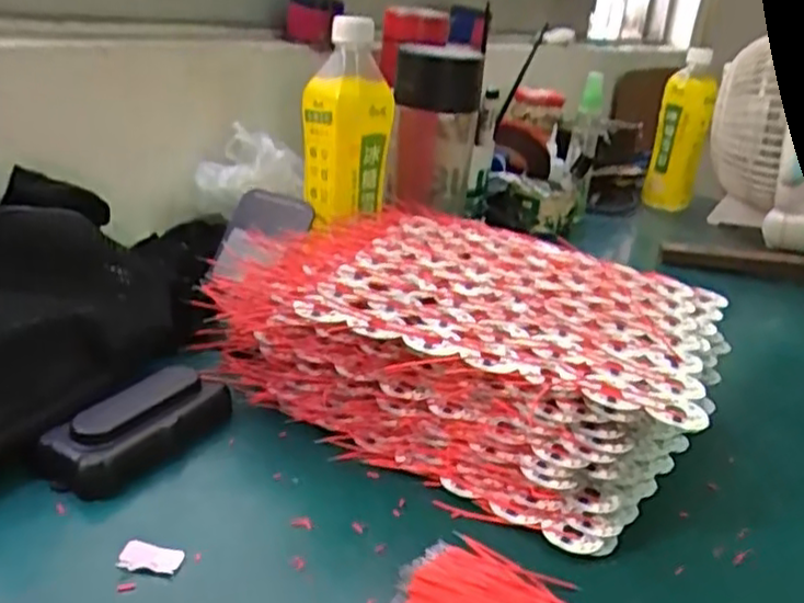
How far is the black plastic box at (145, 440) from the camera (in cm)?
41.7
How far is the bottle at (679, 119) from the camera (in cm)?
99.9
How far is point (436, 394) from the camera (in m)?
0.460
